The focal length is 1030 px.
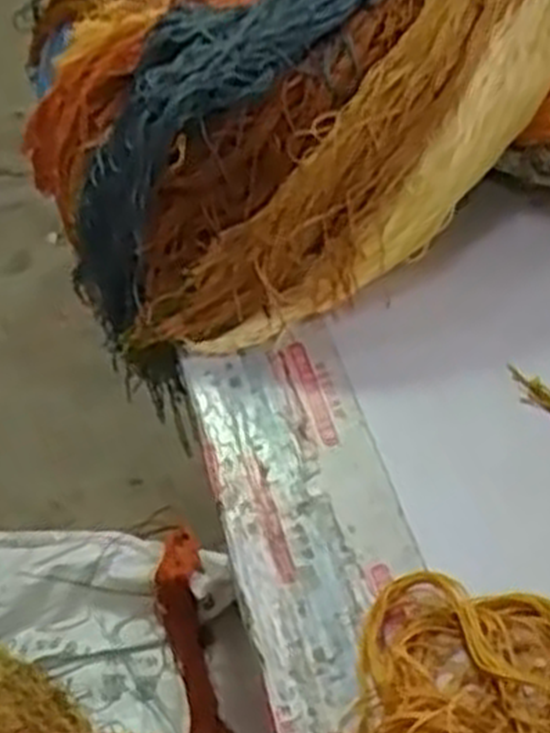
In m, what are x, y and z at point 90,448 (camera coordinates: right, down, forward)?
(-0.233, 0.106, 1.330)

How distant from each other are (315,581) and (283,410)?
10.9cm

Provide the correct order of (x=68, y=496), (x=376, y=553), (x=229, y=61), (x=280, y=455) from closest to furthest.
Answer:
(x=376, y=553) → (x=280, y=455) → (x=229, y=61) → (x=68, y=496)

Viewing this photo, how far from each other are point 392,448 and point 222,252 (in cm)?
14.4

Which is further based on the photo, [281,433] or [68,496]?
[68,496]

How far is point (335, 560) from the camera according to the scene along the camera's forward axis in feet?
1.517

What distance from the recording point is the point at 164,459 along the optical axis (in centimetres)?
127.6

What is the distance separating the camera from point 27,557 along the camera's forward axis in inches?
48.06

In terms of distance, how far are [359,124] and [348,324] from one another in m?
0.108

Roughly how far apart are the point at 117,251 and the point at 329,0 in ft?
0.579

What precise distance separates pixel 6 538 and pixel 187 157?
31.27 inches

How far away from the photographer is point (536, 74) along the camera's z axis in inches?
22.69

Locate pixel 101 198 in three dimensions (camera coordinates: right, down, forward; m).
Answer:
(-0.094, -0.090, 0.590)

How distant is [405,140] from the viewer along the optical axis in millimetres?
548

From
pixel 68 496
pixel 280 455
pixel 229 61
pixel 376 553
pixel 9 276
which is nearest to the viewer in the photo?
pixel 376 553

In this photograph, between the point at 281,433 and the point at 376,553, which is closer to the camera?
the point at 376,553

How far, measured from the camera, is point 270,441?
1.704 ft

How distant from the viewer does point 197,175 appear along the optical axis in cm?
57.2

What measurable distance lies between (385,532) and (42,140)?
382mm

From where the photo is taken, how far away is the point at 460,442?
0.505 meters

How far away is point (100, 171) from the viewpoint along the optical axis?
582 mm

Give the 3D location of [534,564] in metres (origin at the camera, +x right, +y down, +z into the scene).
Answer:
(0.114, 0.087, 0.442)

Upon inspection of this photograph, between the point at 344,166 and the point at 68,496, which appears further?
the point at 68,496
